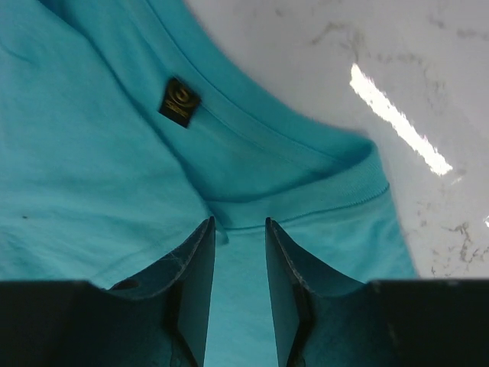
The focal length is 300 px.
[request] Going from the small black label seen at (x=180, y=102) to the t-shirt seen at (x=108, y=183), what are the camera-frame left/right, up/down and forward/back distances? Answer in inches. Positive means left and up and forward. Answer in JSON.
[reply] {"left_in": 1.9, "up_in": -1.4, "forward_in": 1.4}
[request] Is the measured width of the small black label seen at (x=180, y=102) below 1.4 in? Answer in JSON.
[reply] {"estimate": true}
